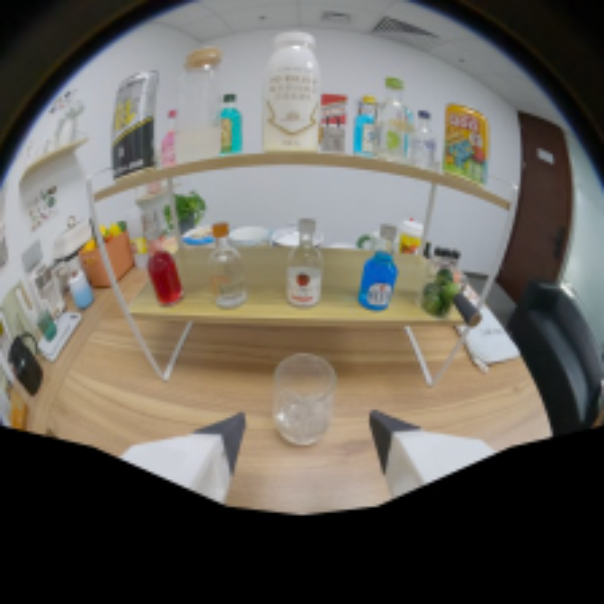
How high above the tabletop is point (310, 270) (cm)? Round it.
roughly 21 centimeters
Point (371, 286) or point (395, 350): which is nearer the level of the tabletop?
point (395, 350)
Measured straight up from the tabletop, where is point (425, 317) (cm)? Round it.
roughly 16 centimeters
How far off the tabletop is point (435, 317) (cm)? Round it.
roughly 16 centimeters
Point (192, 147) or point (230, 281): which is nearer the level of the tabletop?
point (230, 281)
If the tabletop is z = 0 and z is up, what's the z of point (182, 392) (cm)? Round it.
roughly 0 centimeters
